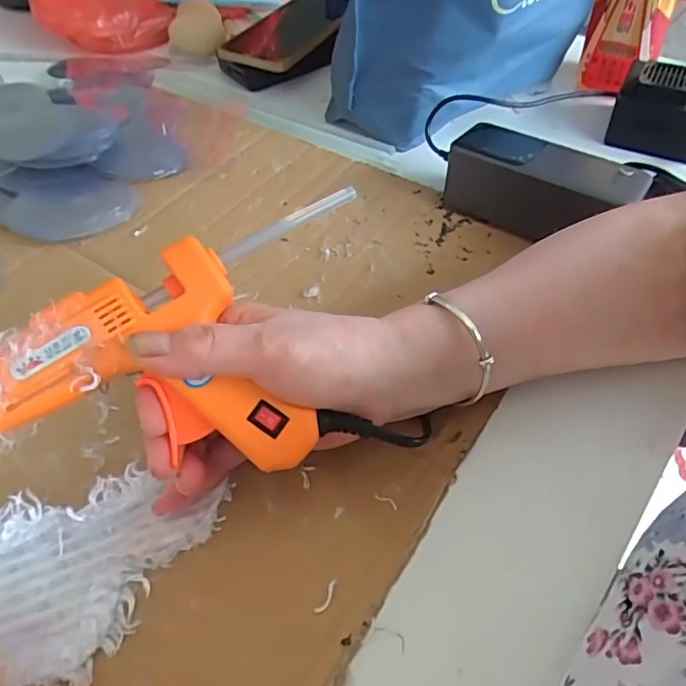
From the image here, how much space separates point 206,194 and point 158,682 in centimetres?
32.5

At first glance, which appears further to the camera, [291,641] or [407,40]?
[407,40]

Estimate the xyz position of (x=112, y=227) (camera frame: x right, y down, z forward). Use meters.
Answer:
(-0.173, -0.089, 0.440)

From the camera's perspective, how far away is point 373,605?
0.847 feet

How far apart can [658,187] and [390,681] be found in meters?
0.34

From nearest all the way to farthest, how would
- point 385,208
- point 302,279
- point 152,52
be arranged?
point 302,279, point 385,208, point 152,52

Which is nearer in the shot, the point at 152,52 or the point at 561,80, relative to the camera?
the point at 561,80

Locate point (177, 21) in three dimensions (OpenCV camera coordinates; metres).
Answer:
(-0.179, -0.350, 0.603)

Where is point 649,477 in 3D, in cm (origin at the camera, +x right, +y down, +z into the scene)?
(15.7, 6.8, 28.0)

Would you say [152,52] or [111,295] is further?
[152,52]

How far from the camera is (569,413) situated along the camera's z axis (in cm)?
30.0

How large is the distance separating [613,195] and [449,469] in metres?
0.21

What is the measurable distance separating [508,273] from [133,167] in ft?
1.05

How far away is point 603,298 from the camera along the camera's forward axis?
277 mm

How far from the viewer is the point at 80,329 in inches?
9.59

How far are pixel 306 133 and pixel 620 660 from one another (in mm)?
432

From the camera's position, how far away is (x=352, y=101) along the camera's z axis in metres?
0.46

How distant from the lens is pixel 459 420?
302 mm

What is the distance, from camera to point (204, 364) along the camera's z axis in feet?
0.78

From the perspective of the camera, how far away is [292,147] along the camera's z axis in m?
0.47

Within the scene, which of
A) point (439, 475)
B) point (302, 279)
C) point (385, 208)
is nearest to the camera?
point (439, 475)

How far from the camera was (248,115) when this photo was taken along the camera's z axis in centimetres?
52.5

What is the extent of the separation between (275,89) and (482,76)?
8.70 inches
